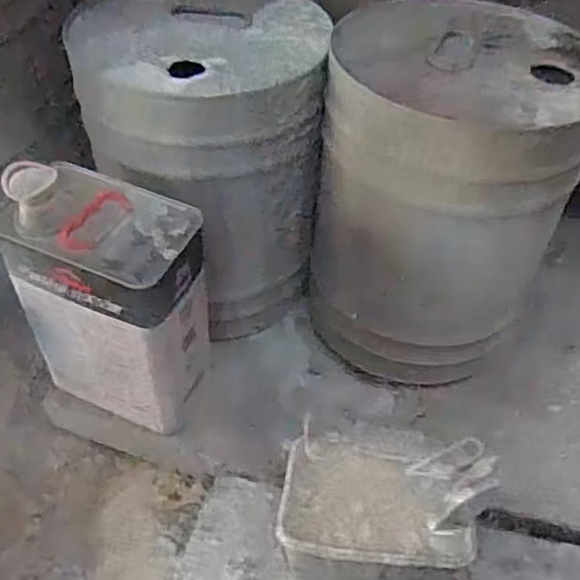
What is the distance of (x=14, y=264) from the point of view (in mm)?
551

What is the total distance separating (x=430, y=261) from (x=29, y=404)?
0.51 m

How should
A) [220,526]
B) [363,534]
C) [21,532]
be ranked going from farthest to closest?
[21,532]
[220,526]
[363,534]

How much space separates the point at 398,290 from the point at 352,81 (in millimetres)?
223

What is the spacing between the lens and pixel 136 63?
56.3cm

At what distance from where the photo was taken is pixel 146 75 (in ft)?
1.82

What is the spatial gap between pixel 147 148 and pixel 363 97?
215mm

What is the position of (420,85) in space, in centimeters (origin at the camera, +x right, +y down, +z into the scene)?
(11.1, -17.4, 52.8)

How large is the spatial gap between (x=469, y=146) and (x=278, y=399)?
14.52 inches

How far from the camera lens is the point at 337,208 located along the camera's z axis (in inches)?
24.35

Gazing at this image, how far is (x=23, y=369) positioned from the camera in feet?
2.55

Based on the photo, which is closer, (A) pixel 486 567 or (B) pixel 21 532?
(A) pixel 486 567

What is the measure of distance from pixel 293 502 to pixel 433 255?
0.850 ft

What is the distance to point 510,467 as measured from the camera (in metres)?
0.66

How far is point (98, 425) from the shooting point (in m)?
0.73

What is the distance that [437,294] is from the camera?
0.62 meters

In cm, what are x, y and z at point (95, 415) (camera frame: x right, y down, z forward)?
(-22.8, 14.8, 72.9)

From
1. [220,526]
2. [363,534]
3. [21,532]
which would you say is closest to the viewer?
[363,534]

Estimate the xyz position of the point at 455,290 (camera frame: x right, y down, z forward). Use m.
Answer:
(0.162, 0.001, 0.607)

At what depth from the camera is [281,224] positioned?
67.3 centimetres

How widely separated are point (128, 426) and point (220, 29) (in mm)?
437

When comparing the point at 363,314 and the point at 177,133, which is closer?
the point at 177,133

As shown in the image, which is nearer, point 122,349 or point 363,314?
point 122,349
